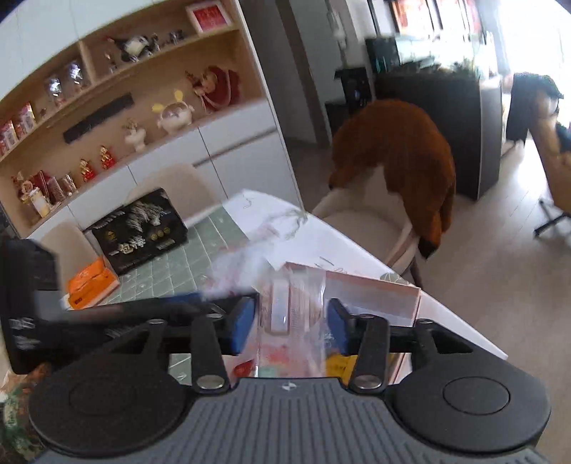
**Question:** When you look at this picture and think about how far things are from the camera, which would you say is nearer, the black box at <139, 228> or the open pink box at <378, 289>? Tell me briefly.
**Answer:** That's the open pink box.

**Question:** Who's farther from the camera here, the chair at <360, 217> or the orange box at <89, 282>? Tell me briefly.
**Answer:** The chair lies farther out.

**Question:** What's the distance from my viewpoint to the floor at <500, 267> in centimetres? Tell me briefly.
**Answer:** The depth is 116.6 centimeters.

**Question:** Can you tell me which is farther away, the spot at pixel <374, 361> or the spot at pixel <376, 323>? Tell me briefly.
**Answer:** the spot at pixel <376, 323>

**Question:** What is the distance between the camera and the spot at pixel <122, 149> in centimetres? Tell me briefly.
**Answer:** It's roughly 128.6 centimeters from the lens.

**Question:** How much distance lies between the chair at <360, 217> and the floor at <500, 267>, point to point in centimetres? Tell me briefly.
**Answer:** ~94.8 centimeters

